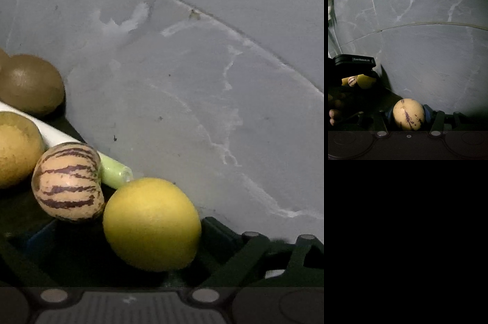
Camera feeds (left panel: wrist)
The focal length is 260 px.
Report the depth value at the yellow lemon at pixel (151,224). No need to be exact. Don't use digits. One hundred thirty-two millimetres.
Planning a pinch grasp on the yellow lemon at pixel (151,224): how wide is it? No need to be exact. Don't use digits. Fifty-seven millimetres.
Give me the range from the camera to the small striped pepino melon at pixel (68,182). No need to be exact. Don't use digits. One hundred forty-two millimetres.
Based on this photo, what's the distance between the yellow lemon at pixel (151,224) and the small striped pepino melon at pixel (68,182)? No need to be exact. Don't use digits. Fifty-one millimetres.
